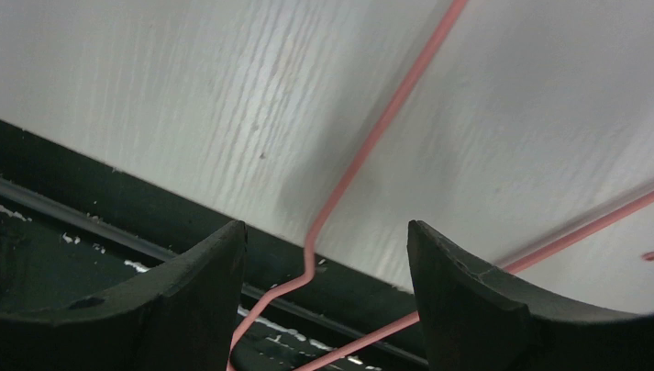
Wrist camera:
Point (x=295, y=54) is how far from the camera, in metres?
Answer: about 0.158 metres
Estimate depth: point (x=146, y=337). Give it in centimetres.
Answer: about 6.9 centimetres
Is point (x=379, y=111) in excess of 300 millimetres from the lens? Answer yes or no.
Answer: no
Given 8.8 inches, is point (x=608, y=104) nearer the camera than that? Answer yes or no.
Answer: yes
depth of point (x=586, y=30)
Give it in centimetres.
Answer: about 14.1 centimetres
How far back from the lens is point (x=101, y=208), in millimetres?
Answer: about 195 millimetres
